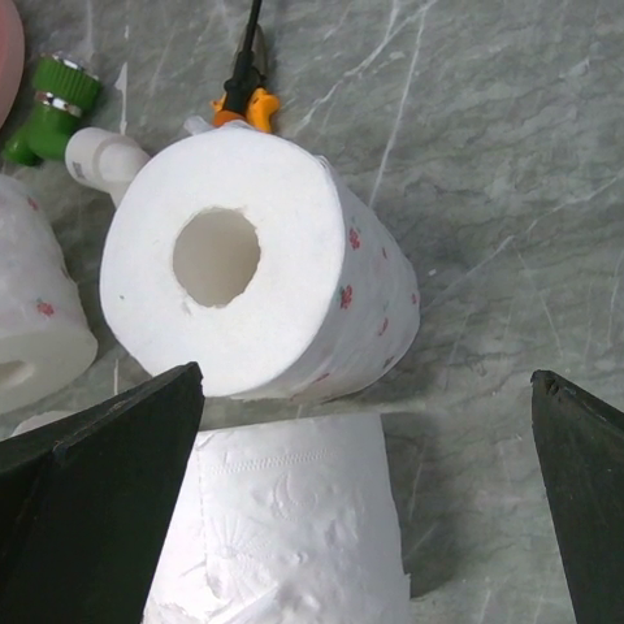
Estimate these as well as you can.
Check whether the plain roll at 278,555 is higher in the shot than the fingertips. No.
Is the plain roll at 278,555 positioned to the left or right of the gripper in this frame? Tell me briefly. I'd say left.
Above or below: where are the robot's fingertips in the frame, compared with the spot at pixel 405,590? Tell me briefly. The robot's fingertips appear above the spot at pixel 405,590 in the frame.
